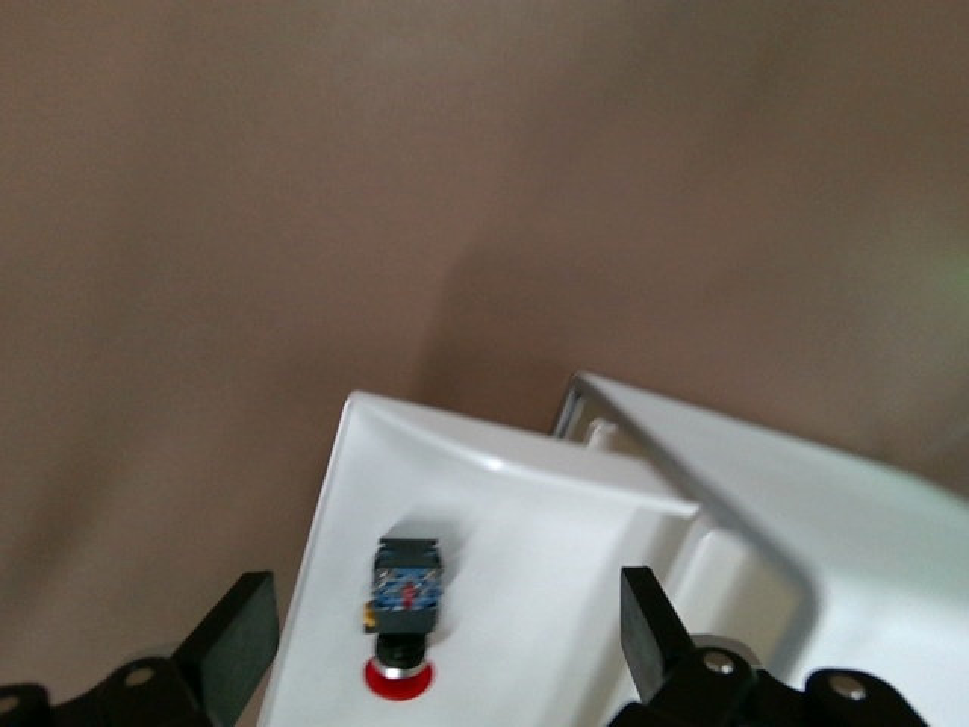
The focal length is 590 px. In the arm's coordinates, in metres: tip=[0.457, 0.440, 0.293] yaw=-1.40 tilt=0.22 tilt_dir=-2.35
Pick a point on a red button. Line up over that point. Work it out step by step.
Red button: at (403, 606)
Spot straight below the gripper: (430, 433)
Error right in the image: about -0.017 m
Error up in the image: about -0.092 m
Image right, in the arm's axes = (cos(yaw), sin(yaw)) = (cos(-1.40), sin(-1.40)) = (0.170, -0.985)
Image up, in the arm's axes = (-sin(yaw), cos(yaw)) = (0.985, 0.170)
Move = error right * image right + error up * image up = -0.017 * (0.170, -0.985) + (-0.092) * (0.985, 0.170) = (-0.094, 0.001) m
New position = tip + move = (0.457, 0.440) + (-0.094, 0.001) = (0.363, 0.441) m
Distance to move = sqrt((-0.094)^2 + 0.001^2) = 0.094 m
Lined up before moving (within 0.02 m)? 0.094 >= 0.02, so no
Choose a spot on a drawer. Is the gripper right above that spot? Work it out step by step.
Drawer: at (500, 462)
Spot straight below the gripper: (430, 433)
Error right in the image: about 0.029 m
Error up in the image: about -0.009 m
Image right, in the arm's axes = (cos(yaw), sin(yaw)) = (cos(-1.40), sin(-1.40)) = (0.170, -0.985)
Image up, in the arm's axes = (-sin(yaw), cos(yaw)) = (0.985, 0.170)
Move = error right * image right + error up * image up = 0.029 * (0.170, -0.985) + (-0.009) * (0.985, 0.170) = (-0.004, -0.030) m
New position = tip + move = (0.457, 0.440) + (-0.004, -0.030) = (0.453, 0.410) m
Distance to move = sqrt((-0.004)^2 + (-0.030)^2) = 0.030 m
Lined up (within 0.02 m)? 0.030 >= 0.02, so no
